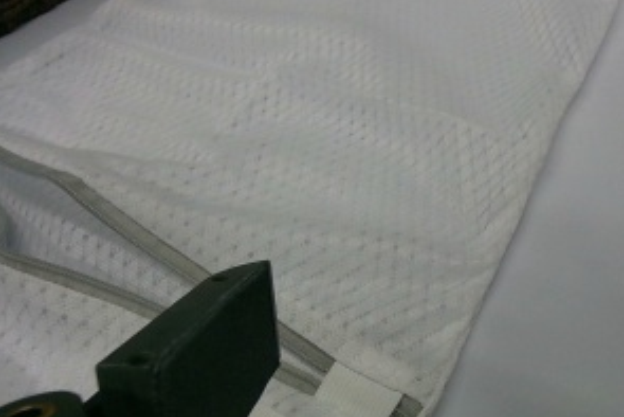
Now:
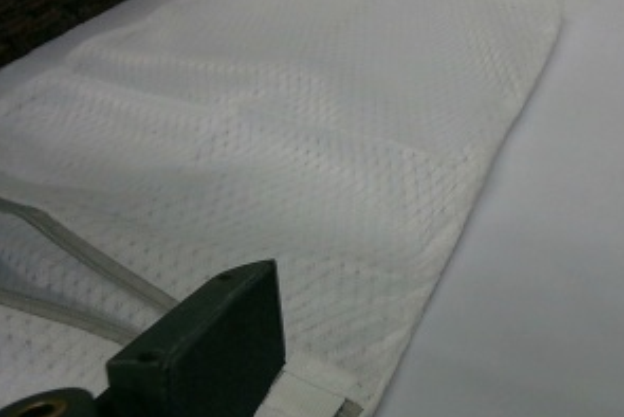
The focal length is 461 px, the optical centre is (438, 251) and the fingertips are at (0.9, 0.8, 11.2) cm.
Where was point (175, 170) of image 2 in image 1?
[212, 137]
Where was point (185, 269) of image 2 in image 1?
[227, 245]
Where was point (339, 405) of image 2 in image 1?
[397, 401]
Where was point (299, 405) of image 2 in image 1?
[353, 400]
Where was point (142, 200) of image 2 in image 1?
[179, 168]
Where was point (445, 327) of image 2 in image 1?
[507, 319]
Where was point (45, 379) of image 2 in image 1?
[81, 358]
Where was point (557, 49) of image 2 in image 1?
[617, 20]
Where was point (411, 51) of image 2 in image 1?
[460, 17]
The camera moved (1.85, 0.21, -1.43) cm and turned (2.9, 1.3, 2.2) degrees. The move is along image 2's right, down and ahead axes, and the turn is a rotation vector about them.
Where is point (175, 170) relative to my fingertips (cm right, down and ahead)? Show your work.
Match in image 1: (212, 137)
Lens distortion: small
Corrected for the turn = (212, 137) rotated by (-2.9, -1.3, -2.2) degrees = (198, 169)
Shift in x = 198 - 175 = 23 px
Pixels from centre = 198 - 438 = -240 px
Depth = (focal length * move right - pixels from centre * move ahead) / shift = (461 * 1.85 - (-240) * (-1.43)) / 23 = (852.85 - 343.2) / 23 = 509.65 / 23 = 22.2 cm
Right of the camera = (x - centre x) * depth / focal length = (175 - 438) * 22.2 / 461 = -12.7 cm
Down from the camera = (y - centre y) * depth / focal length = (170 - 251) * 22.2 / 461 = -3.9 cm
Offset = (right, down, depth) - fingertips = (-12.7, -3.9, 22.2) - (0.9, 0.8, 11.2) = (-13.6, -4.7, 11.0) cm
Between the fingers? no
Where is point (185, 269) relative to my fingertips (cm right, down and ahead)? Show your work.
Match in image 1: (227, 245)
Lens distortion: small
Corrected for the turn = (227, 245) rotated by (-2.9, -1.3, -2.2) degrees = (214, 277)
Shift in x = 214 - 185 = 29 px
Pixels from centre = 214 - 438 = -224 px
Depth = (focal length * move right - pixels from centre * move ahead) / shift = (461 * 1.85 - (-224) * (-1.43)) / 29 = (852.85 - 320.32) / 29 = 532.53 / 29 = 18.4 cm
Right of the camera = (x - centre x) * depth / focal length = (185 - 438) * 18.4 / 461 = -10.1 cm
Down from the camera = (y - centre y) * depth / focal length = (269 - 251) * 18.4 / 461 = 0.7 cm
Offset = (right, down, depth) - fingertips = (-10.1, 0.7, 18.4) - (0.9, 0.8, 11.2) = (-11.0, -0.1, 7.2) cm
Between the fingers? no
